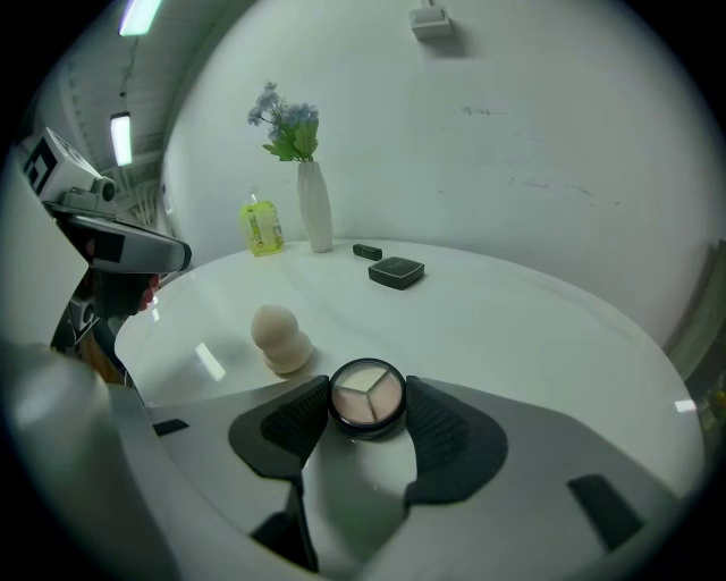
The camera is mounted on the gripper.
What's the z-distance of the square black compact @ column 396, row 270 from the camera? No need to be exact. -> 24 centimeters.
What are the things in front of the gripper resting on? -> They are on a smooth white table with a curved edge.
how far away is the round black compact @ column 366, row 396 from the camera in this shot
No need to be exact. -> 9 centimeters.
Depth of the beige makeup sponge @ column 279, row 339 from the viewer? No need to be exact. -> 11 centimeters.
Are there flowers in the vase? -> Yes, there are.
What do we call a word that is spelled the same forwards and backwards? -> It is called a palindrome.
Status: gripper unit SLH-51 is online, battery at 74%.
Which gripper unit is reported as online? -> The unit reported as online is SLH-51.
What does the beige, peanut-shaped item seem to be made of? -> Soft foam
